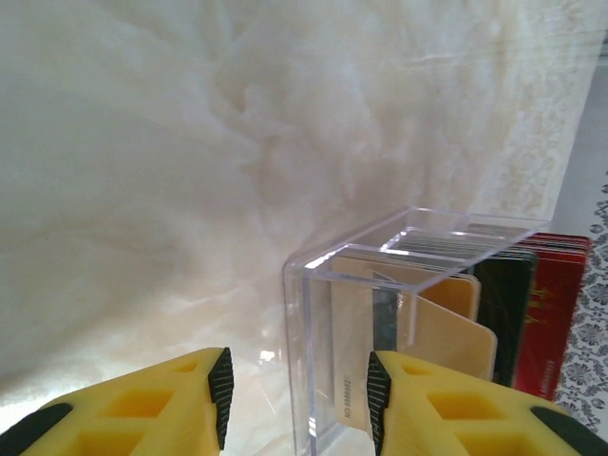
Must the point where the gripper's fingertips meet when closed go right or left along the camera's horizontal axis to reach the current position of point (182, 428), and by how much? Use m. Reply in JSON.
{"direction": "left", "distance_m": 0.019}

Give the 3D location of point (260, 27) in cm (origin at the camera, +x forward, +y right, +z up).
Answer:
(11.4, -1.1, 6.2)

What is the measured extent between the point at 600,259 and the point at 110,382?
0.658 metres

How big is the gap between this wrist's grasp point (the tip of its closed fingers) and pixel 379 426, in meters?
0.023

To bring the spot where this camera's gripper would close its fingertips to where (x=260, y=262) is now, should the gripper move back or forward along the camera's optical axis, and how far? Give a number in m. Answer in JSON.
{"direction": "forward", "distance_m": 0.041}

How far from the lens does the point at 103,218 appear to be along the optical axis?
9.3 centimetres

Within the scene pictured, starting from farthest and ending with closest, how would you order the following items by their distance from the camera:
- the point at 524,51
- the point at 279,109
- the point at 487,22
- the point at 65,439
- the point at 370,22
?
the point at 524,51 > the point at 487,22 > the point at 370,22 > the point at 279,109 > the point at 65,439

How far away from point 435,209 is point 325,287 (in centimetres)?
10.5

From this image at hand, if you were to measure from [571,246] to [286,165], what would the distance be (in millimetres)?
136

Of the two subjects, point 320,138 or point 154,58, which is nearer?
point 154,58

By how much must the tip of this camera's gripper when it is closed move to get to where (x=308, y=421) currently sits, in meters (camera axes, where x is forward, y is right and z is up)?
(0.087, 0.004, -0.058)

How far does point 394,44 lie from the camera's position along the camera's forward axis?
0.539 feet

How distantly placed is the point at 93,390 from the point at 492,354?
11.4 cm

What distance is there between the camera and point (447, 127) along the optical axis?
0.717 ft

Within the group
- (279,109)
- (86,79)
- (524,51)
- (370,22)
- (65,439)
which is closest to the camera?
(65,439)

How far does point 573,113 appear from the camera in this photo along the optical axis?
0.457 metres

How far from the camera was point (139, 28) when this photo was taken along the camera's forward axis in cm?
9.0

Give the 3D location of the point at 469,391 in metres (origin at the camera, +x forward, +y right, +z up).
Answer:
(0.070, 0.032, -0.030)

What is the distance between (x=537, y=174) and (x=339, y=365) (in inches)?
13.60

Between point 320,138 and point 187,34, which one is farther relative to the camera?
point 320,138

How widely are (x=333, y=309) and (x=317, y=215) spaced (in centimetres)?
4.5

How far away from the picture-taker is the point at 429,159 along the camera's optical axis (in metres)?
0.211

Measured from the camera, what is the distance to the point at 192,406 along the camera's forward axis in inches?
2.55

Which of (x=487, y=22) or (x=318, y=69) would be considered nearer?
(x=318, y=69)

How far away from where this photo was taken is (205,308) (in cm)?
12.2

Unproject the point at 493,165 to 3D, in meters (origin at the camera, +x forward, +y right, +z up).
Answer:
(0.290, 0.153, 0.051)

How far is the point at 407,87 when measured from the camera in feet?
0.587
